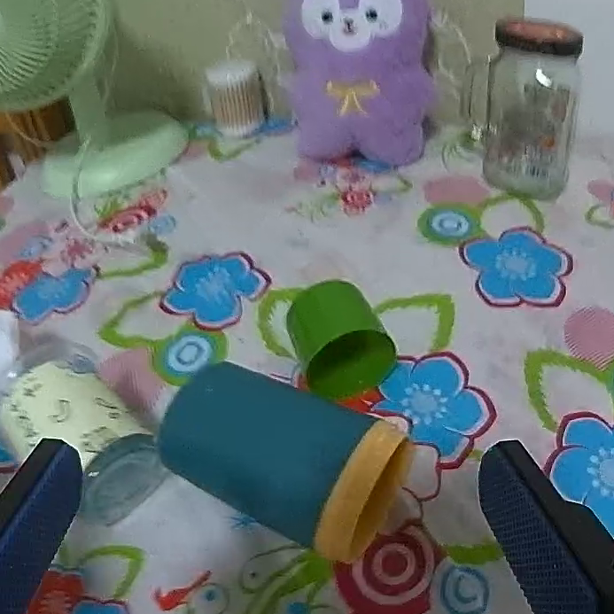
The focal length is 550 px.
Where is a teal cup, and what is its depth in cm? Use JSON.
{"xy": [275, 459], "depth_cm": 22.1}
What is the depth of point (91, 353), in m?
0.356
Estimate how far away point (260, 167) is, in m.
0.517
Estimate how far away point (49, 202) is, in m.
0.531
